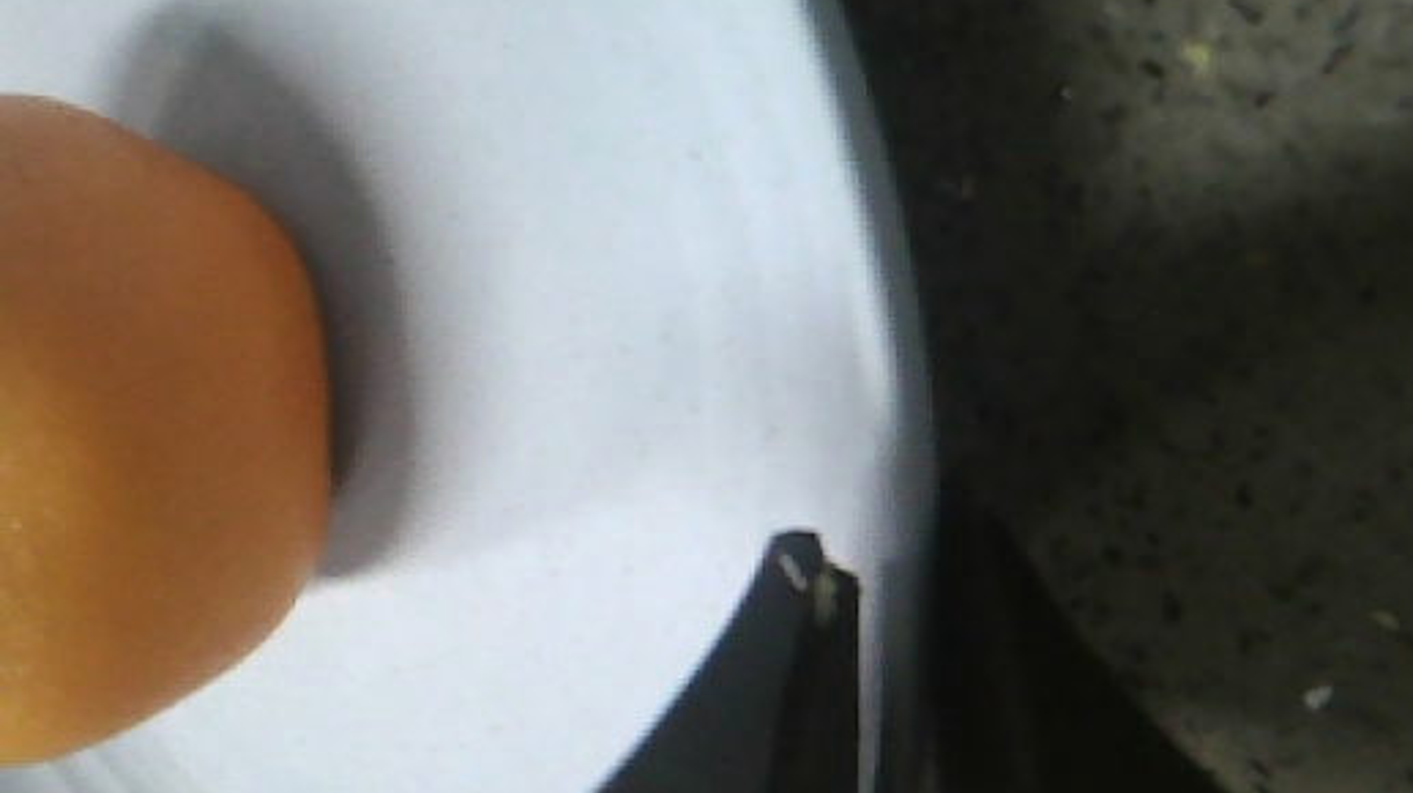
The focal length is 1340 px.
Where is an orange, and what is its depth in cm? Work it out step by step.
Location: (159, 332)
Endpoints: (165, 149), (165, 704)
Size in pixels = 704 - 149 = 555 px
True size ~ 5.9 cm
Depth = focal length * true size / size in pixels = 1340 * 5.9 / 555 = 14.2 cm
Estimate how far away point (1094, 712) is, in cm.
8.3
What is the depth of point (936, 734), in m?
0.12
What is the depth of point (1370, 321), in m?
0.11
